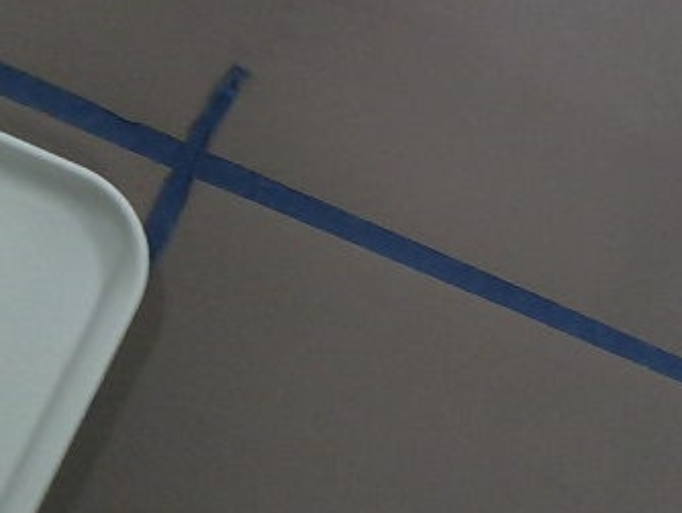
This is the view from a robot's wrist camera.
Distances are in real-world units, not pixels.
Prompt: Could you work out the distance between the spot at [478, 72] and the spot at [47, 5]? No need to be exact.
Response: 6 in

Prompt: Calculate the distance from the spot at [150, 285] to the spot at [223, 473]. No need to be exact.
Response: 3 in

Prompt: In this image, is the spot at [47, 5] over 6.8 in away from the camera? Return a boolean.
Response: True

Prompt: How far into the scene is the spot at [170, 205], counting from the camera? No need to be exact.
Response: 13 in

Prompt: Depth estimate for the spot at [176, 424], please. No need to be exact.
Response: 13 in

Prompt: Where along the depth axis is the spot at [478, 72], counting from the camera? No need to be exact.
Response: 14 in

